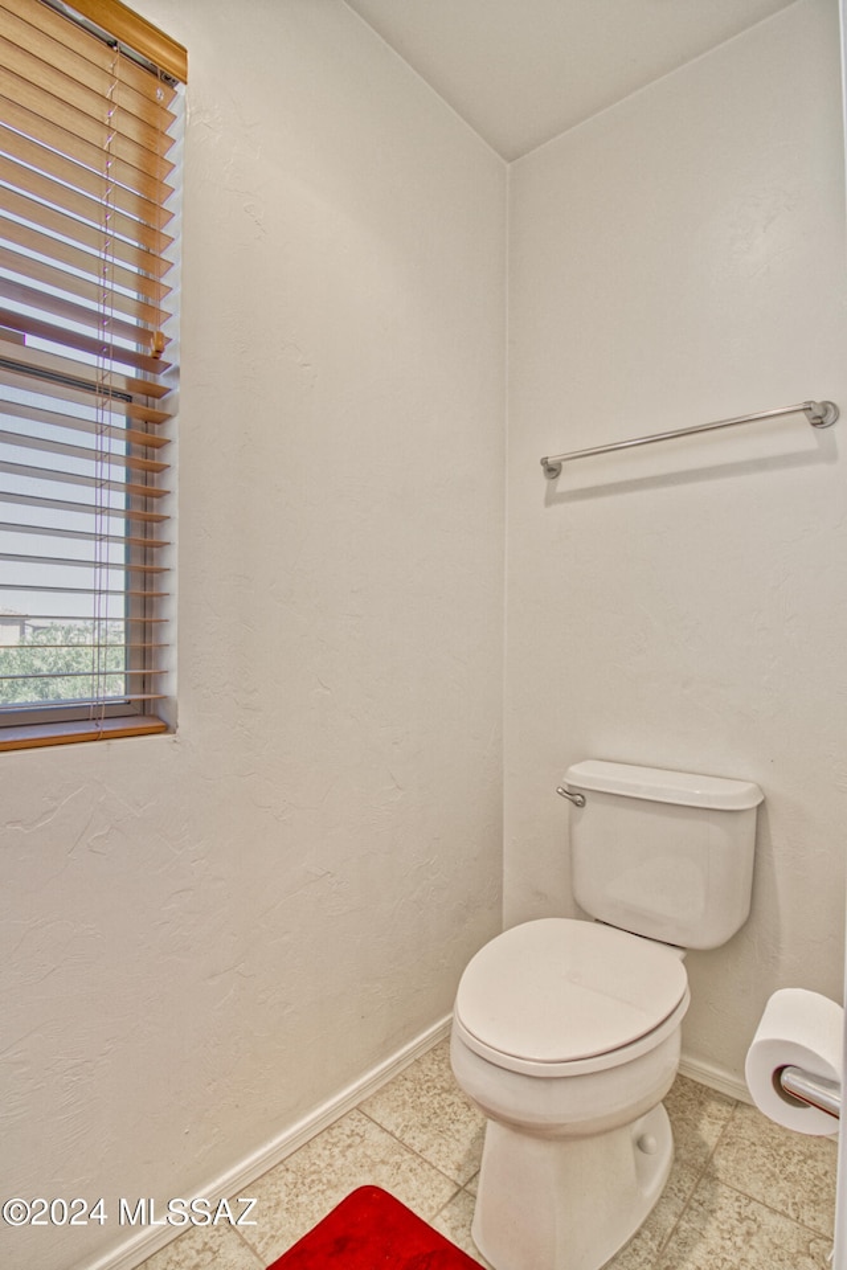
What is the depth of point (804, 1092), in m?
0.412
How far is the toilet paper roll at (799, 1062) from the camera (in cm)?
43.2
